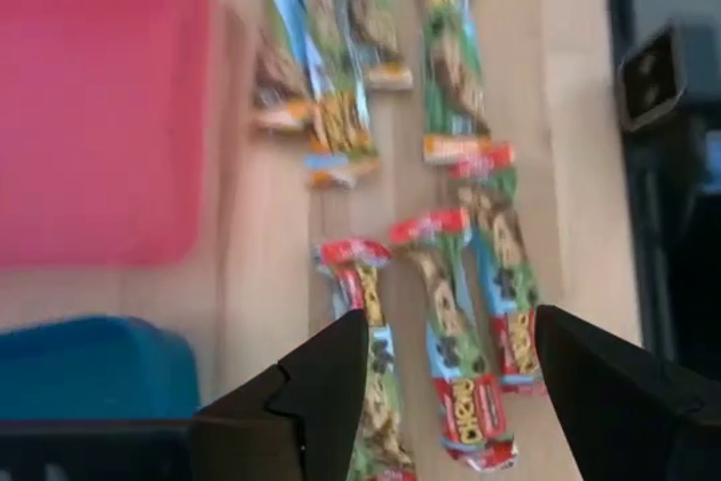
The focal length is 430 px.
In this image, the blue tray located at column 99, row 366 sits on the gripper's left.
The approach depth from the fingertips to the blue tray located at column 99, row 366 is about 8cm.
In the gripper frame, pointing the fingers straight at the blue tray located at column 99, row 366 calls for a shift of 16cm to the left and 7cm down.
